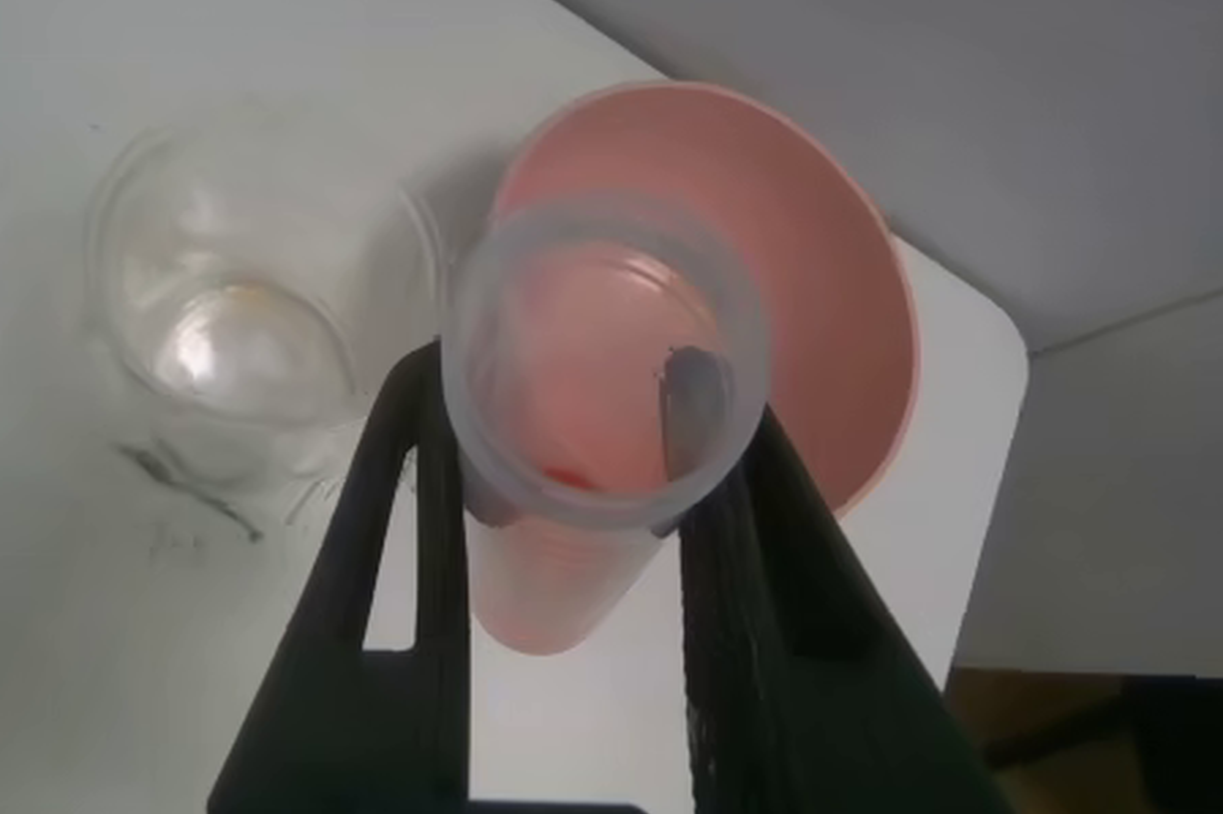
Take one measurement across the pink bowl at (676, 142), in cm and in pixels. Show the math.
Actual size ≈ 14.4 cm
Edges: (572, 107), (910, 399)
Size in the image = sqrt((910 - 572)^2 + (399 - 107)^2) = 447 px
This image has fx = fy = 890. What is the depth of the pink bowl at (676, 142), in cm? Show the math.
Depth = focal length * actual size / size in the image = 890 * 14.4 / 447 = 28.7 cm
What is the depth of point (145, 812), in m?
0.258
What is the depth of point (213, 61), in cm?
31.9
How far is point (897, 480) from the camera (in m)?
0.370
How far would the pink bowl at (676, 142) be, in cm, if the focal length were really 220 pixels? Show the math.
Depth = focal length * actual size / size in the image = 220 * 14.4 / 447 = 7.1 cm
